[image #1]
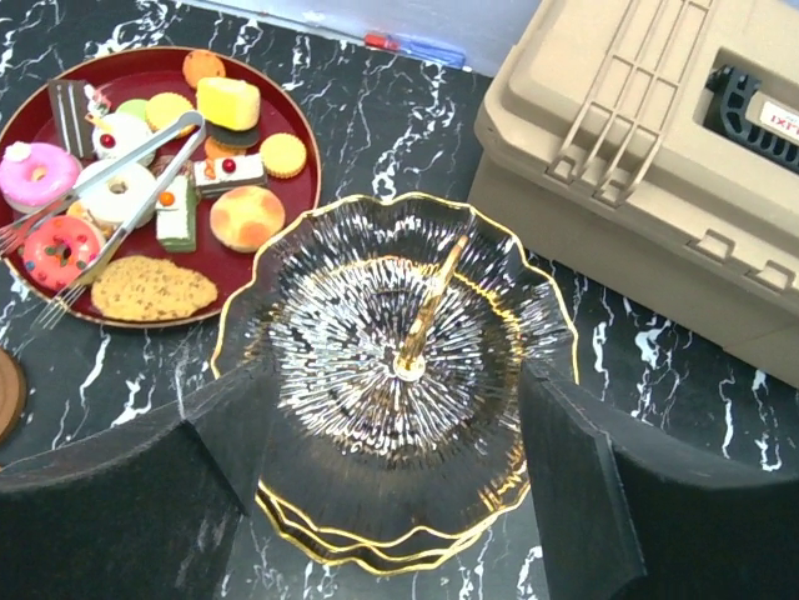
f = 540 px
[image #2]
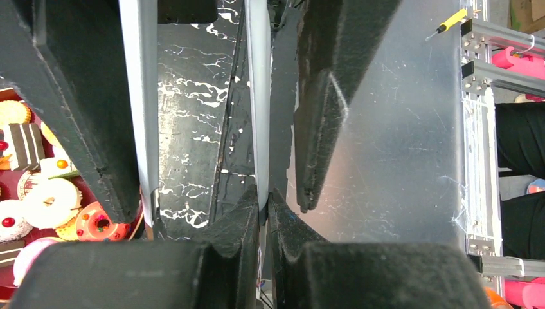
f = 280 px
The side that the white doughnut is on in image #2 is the left.
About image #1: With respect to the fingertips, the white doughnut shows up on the left side of the frame.
